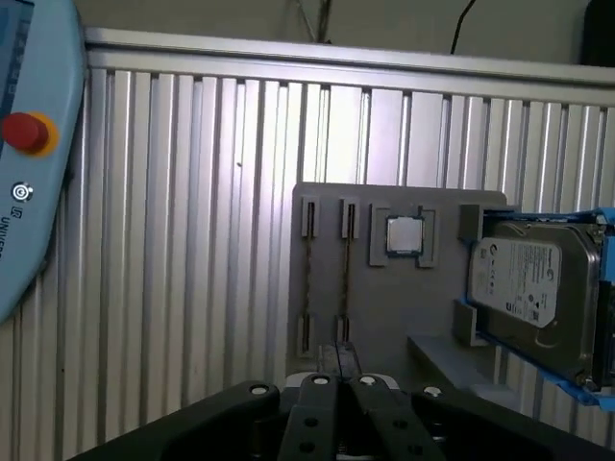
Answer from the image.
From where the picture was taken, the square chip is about 34.9 centimeters away.
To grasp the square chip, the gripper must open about 3.3 centimeters.
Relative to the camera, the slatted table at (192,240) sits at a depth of 36.0 centimeters.
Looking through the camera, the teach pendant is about 29.9 centimeters away.
